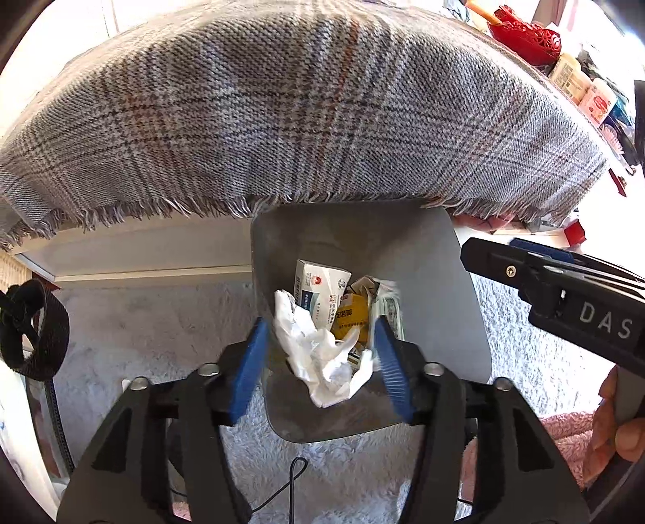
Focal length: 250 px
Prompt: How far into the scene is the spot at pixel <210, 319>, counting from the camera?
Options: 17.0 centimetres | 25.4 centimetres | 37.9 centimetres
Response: 37.9 centimetres

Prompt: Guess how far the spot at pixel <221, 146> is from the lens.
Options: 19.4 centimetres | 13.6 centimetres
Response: 13.6 centimetres

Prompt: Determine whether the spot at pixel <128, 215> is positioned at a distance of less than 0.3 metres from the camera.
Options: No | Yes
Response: Yes

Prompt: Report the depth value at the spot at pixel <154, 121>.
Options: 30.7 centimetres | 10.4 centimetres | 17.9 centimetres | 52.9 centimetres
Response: 10.4 centimetres

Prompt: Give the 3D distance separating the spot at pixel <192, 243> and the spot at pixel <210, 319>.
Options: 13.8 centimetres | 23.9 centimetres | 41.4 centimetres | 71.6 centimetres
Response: 13.8 centimetres

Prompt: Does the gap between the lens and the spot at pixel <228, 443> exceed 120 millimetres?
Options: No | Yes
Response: Yes

